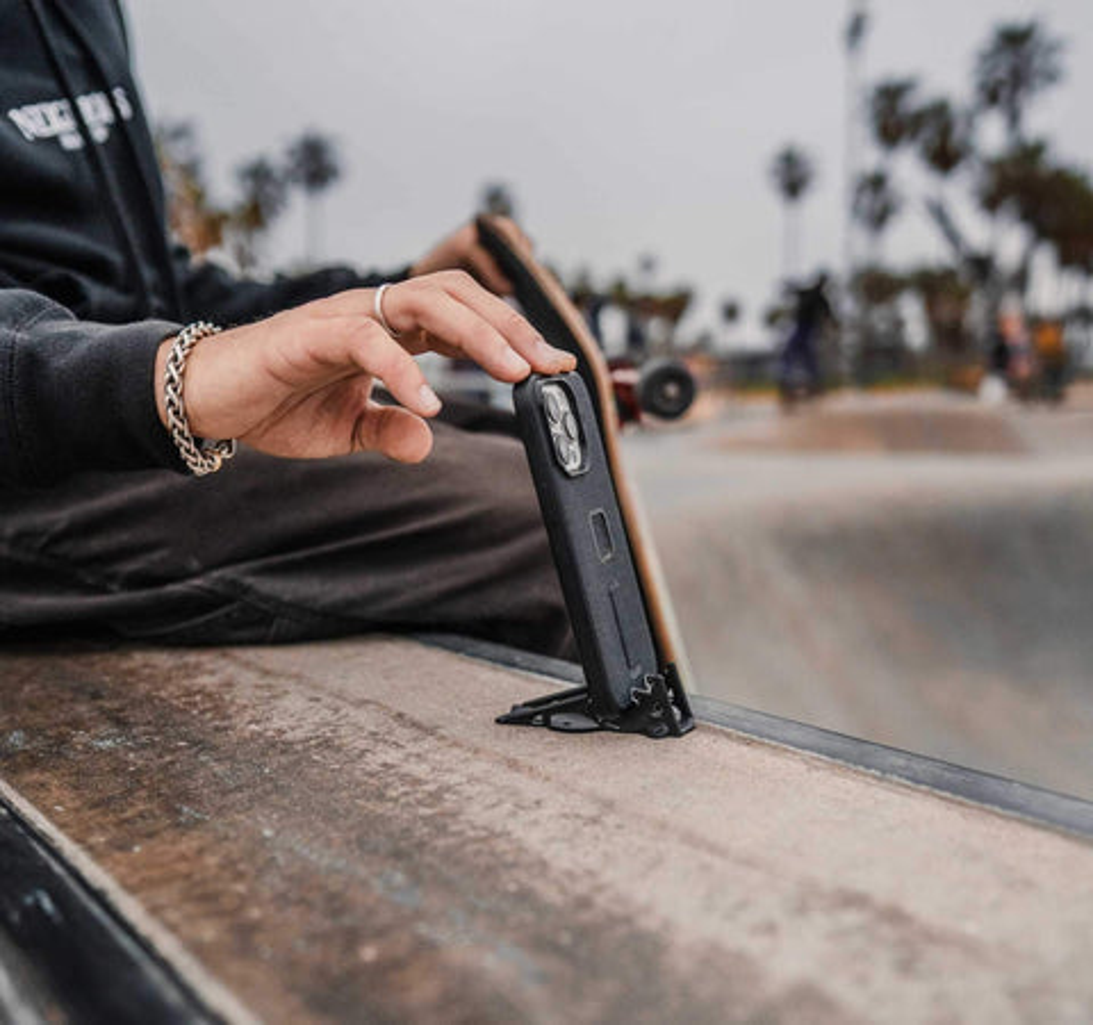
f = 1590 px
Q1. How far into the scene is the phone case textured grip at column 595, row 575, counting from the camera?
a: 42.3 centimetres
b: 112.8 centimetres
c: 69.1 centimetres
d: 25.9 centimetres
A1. c: 69.1 centimetres

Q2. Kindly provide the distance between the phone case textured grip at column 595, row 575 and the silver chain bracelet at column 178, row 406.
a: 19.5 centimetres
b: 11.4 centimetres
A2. a: 19.5 centimetres

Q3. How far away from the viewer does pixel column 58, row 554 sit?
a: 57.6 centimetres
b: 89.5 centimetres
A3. b: 89.5 centimetres

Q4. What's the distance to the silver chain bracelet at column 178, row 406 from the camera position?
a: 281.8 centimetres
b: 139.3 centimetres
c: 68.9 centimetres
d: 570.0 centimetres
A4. c: 68.9 centimetres

